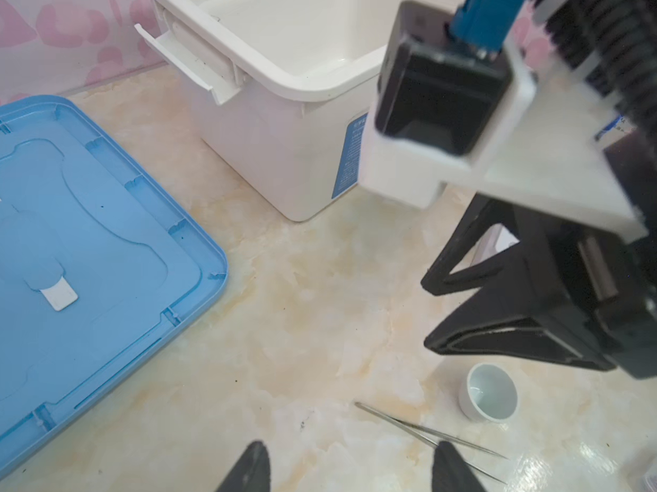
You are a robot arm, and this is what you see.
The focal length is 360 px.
Q1. Scrolling through this picture from its upper end, which of the metal tweezers located at 401,425 or the blue lid located at 34,266 do you come across first?
A1. the blue lid

Q2. Which side edge of the frame is the tiny white cup located at 483,389 closest to: right or left?
A2. right

Q3. Which way does the blue lid located at 34,266 slide in the picture if it's pulled away from the tiny white cup located at 483,389, right or left?
A3. left

Q4. Loading items starting from the right side of the image, is the blue lid located at 34,266 loaded after or before the metal tweezers located at 401,425?
A4. after

